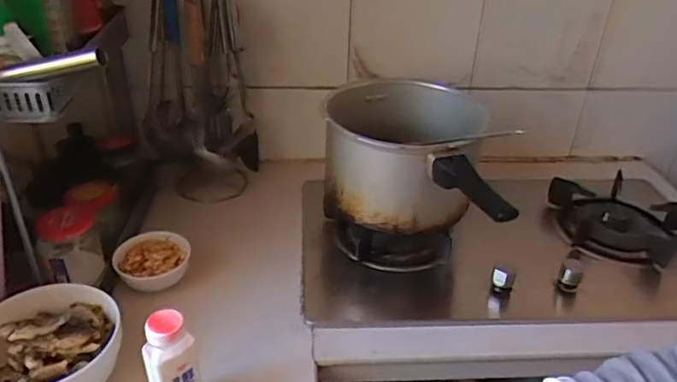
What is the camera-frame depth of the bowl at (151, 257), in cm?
84.4
